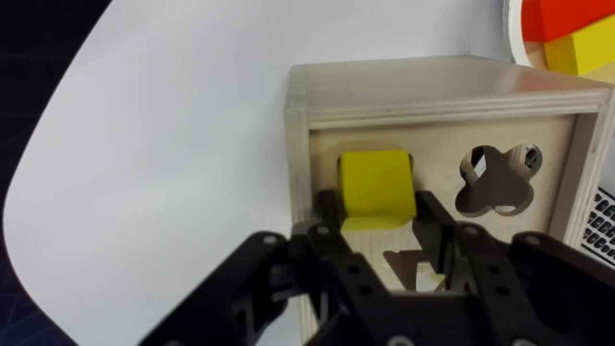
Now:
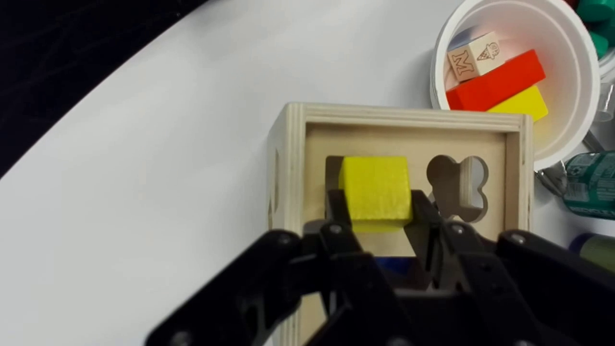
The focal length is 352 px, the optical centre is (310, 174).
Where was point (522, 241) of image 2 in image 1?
on the gripper
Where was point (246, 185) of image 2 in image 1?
[272, 123]
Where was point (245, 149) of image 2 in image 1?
[267, 83]
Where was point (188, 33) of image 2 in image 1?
out of view
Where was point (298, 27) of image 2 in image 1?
out of view
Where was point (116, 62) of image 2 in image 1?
out of view
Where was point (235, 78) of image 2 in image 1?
out of view
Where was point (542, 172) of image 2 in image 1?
out of view
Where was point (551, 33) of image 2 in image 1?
out of view
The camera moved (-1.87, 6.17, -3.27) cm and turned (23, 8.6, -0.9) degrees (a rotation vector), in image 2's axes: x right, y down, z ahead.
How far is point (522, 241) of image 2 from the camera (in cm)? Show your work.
Same point in image 1: it moves with the camera, so can't triangulate
Depth ≈ 11.7 cm
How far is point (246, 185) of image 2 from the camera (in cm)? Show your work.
Same point in image 1: (272, 123)
Lens distortion: small
Without the rotation = (272, 123) rotated by (-23, -8.6, 0.9) degrees = (215, 267)
Shift in y = 267 - 185 = 82 px
Pixels from centre = 267 - 174 = 93 px
Depth = (focal length · move down - pixels from centre · move ahead) / shift = (352 · 6.17 - 93 · (-3.27)) / 82 = (2171.84 - (-304.11)) / 82 = 2475.95 / 82 = 30.2 cm
